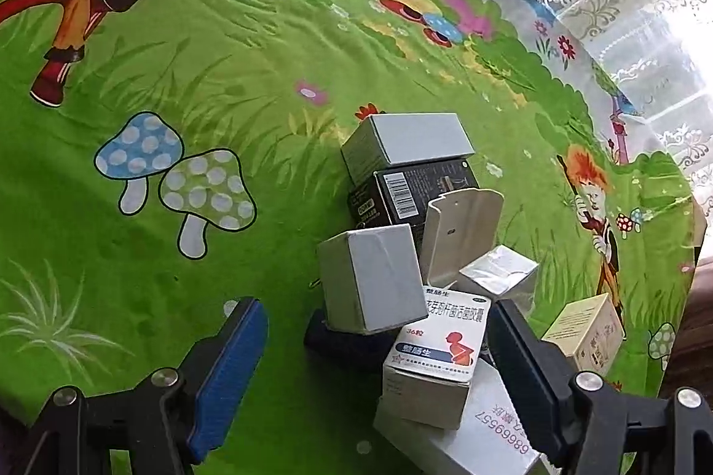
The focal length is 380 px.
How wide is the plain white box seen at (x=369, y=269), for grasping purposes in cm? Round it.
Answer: 5
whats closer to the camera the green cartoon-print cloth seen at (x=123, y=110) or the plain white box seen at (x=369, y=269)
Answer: plain white box
